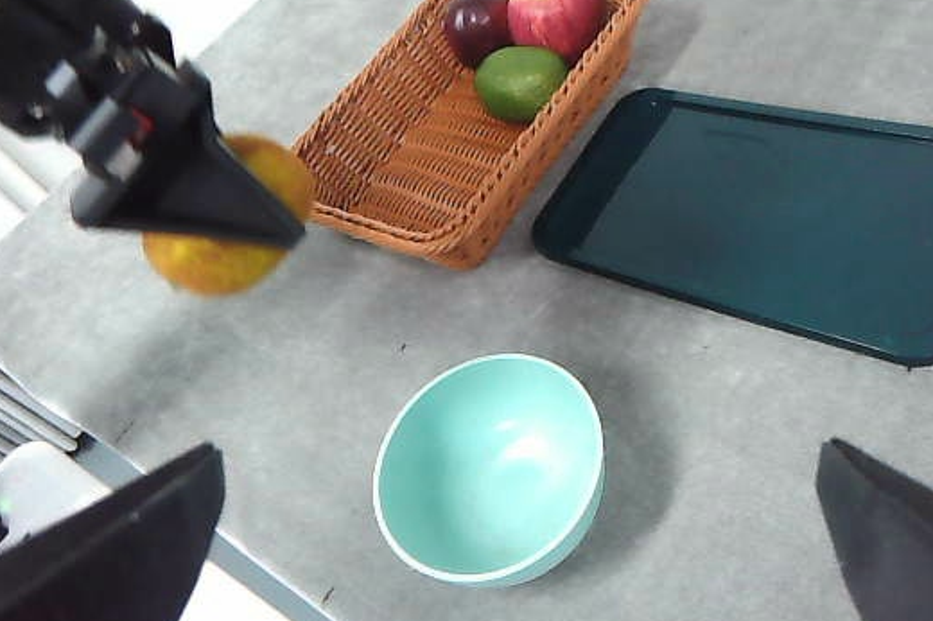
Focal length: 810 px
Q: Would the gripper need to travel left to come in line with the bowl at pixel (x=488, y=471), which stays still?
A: Yes.
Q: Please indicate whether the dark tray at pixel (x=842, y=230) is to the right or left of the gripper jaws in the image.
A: Right.
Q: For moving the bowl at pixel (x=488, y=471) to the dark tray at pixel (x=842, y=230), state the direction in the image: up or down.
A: Up.
